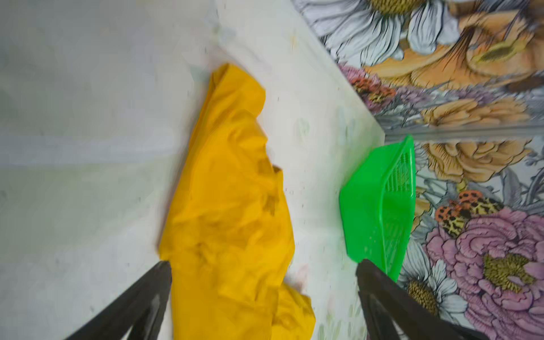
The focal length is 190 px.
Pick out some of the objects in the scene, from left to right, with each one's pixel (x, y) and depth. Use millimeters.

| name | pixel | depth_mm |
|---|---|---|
| yellow cloth | [227, 241] | 210 |
| green plastic basket | [377, 203] | 359 |

